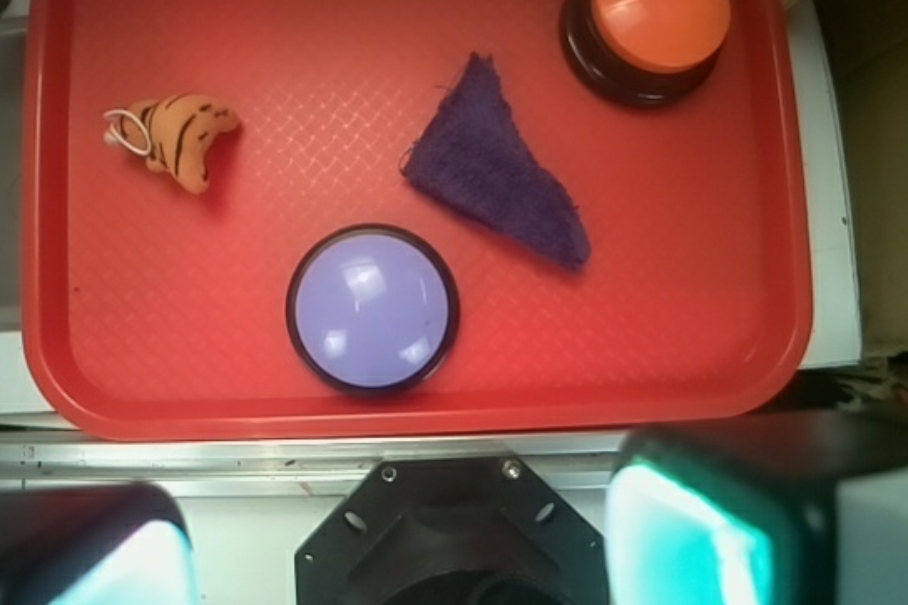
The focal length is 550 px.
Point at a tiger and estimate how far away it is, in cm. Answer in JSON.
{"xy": [179, 134], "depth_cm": 26.3}
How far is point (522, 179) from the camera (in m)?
0.279
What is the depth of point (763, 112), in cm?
29.7
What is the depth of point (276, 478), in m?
0.288
